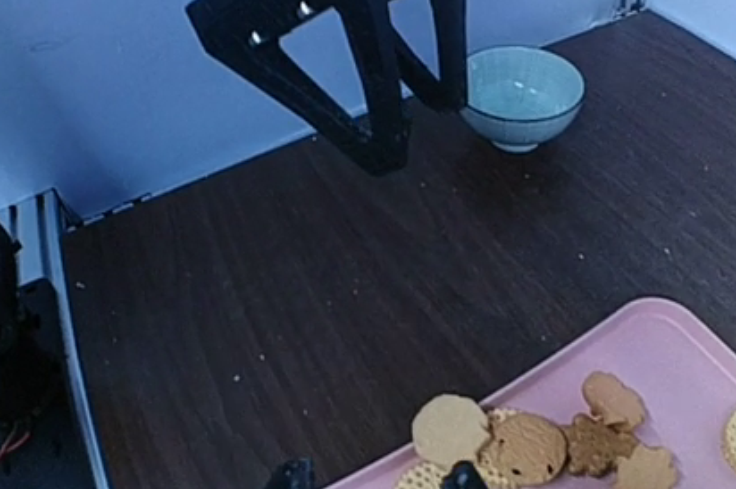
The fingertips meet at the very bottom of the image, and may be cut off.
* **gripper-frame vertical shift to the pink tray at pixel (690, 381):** down: 16.8 centimeters
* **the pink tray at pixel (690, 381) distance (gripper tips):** 31.7 centimeters
